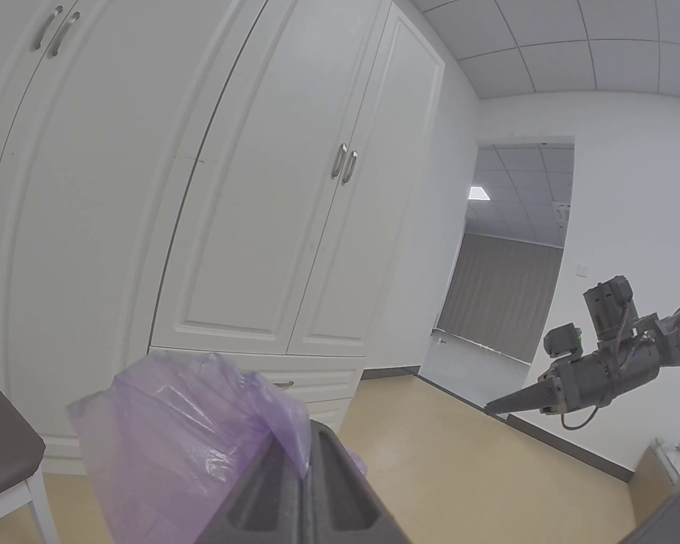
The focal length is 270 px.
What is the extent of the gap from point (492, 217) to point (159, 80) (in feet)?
18.264

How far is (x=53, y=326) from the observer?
1.228 feet

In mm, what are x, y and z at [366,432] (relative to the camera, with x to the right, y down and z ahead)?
(154, 820, 1285)

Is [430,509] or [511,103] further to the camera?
[511,103]

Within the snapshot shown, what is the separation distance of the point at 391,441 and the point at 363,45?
1687 mm

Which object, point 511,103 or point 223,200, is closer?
point 223,200

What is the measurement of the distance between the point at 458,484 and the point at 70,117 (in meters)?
1.788

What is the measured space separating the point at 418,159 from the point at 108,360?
47.23 inches

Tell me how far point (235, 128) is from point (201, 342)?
1.726ft

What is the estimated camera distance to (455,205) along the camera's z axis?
2.445 m

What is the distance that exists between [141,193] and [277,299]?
1.436ft

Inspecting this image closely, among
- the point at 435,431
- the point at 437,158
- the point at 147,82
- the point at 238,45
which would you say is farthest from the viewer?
the point at 437,158

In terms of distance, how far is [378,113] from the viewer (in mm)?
856

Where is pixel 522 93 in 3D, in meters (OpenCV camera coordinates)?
(1.841, -1.743, 2.186)

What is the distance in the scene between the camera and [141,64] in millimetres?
394

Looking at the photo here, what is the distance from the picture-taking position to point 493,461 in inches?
50.14

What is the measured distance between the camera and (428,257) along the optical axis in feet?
7.497

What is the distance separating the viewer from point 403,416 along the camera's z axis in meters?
1.609

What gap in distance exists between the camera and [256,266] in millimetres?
683

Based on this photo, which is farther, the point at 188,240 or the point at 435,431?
the point at 435,431

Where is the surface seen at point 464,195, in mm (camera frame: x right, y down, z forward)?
(1202, -735, 2528)

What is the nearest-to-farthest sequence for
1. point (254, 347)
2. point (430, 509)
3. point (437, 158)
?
point (254, 347), point (430, 509), point (437, 158)

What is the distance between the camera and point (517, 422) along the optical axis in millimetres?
1842
